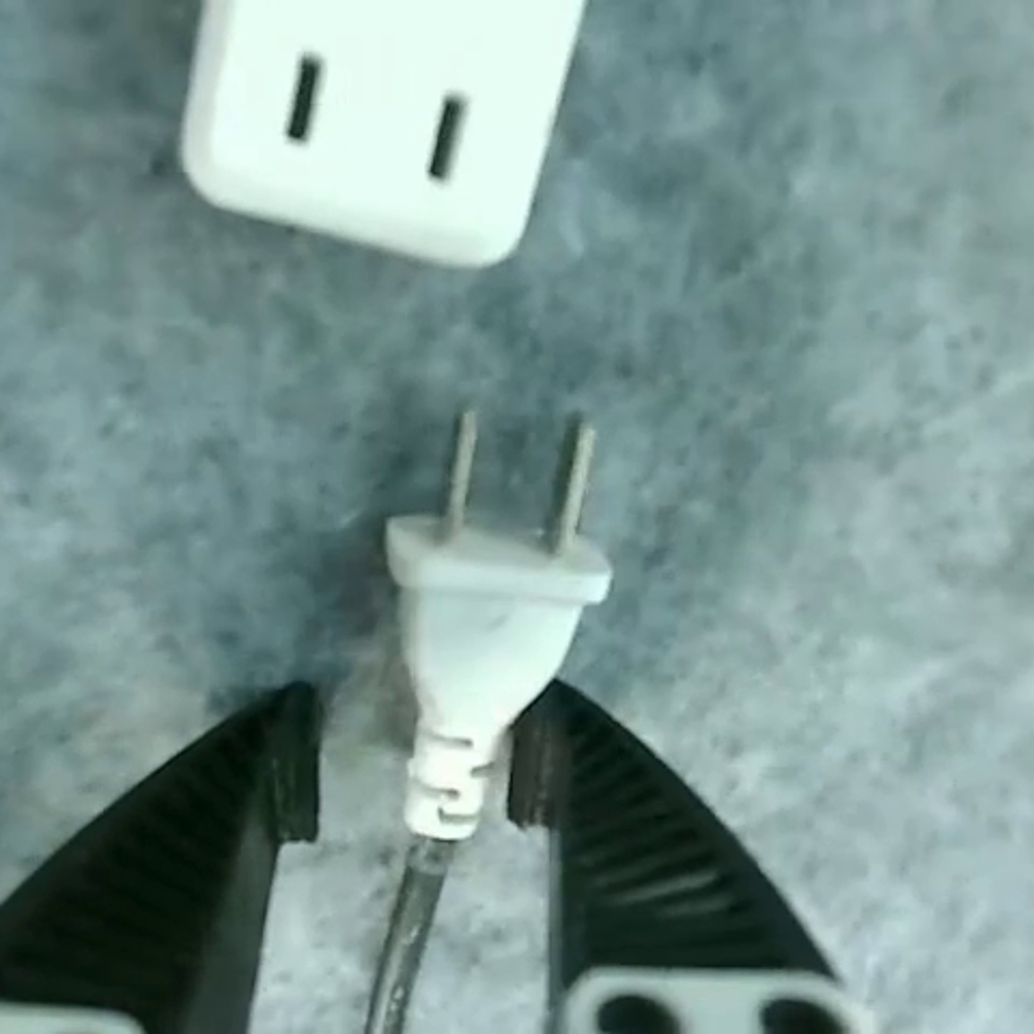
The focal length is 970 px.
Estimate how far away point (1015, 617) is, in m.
0.123
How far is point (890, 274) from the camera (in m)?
0.106
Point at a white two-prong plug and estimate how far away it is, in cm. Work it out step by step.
Location: (492, 602)
Endpoints: (401, 631), (577, 618)
Span in the image = √((577 - 401)² + (631 - 618)²) = 176 px
True span ≈ 1.8 cm
Distance from the camera = focal length × true span / span in the image = 970 × 1.8 / 176 = 9.9 cm
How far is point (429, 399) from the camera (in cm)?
10.3
